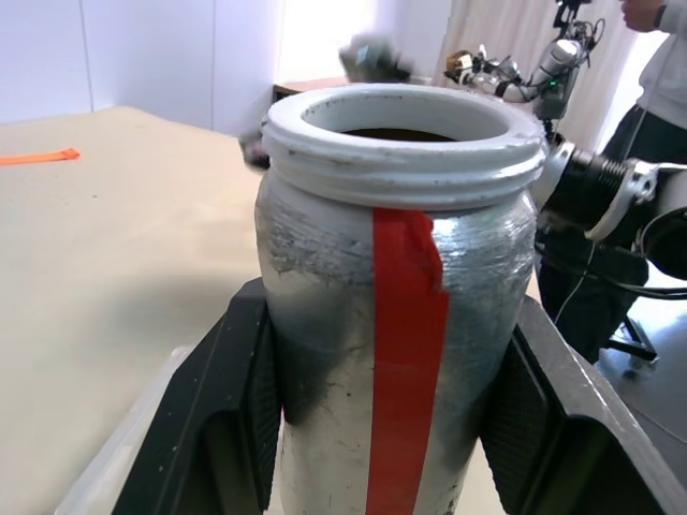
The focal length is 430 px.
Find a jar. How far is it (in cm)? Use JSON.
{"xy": [397, 322], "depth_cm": 5.8}
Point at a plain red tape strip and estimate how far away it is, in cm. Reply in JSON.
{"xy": [406, 355], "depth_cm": 6.0}
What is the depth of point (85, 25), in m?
0.719
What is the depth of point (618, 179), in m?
0.300
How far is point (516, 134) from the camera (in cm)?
6.1
